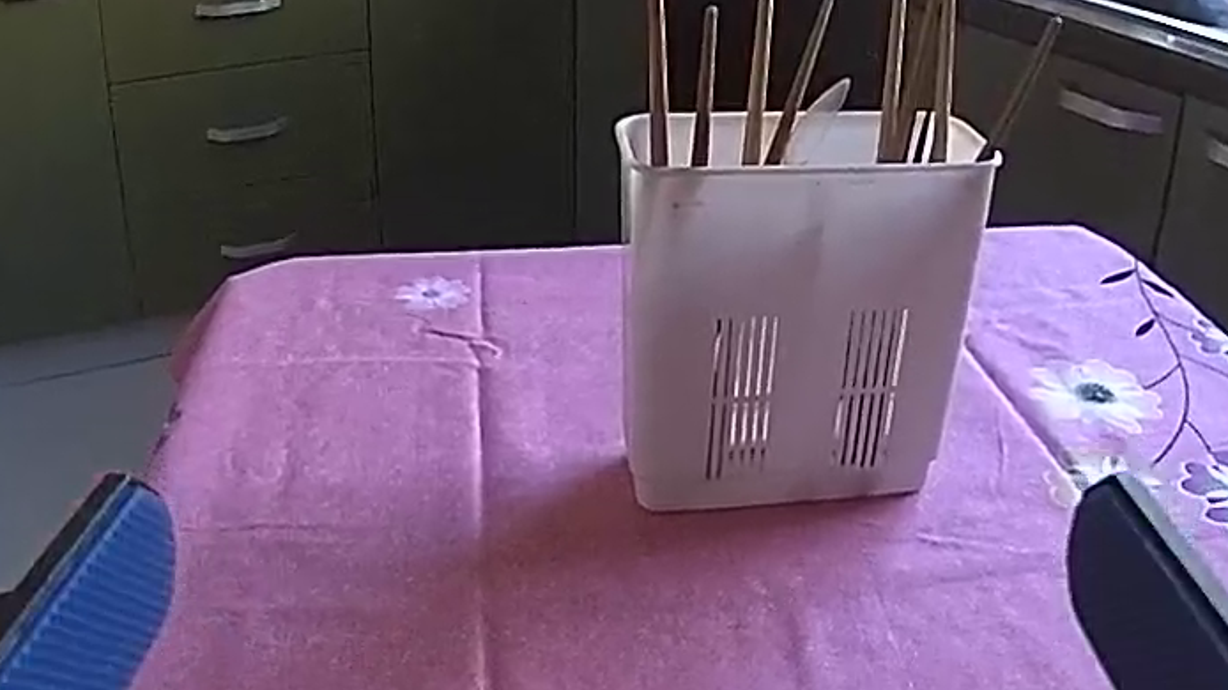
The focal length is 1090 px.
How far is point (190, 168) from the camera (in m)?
1.798
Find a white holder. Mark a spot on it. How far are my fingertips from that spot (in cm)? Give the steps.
Where the fingertips would meet: at (615, 470), depth ≈ 13.1 cm
White holder: at (805, 317), depth ≈ 41.2 cm
Forward = object depth - fingertip depth = 41.2 - 13.1 = 28.1 cm
Right of the fingertips ≈ 7.2 cm
Down from the fingertips ≈ 1.5 cm
Total distance = √(forward² + right² + down²) = √(28.1² + 7.2² + 1.5²) = 29.0 cm
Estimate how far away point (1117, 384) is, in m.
0.536
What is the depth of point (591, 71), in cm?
202.8
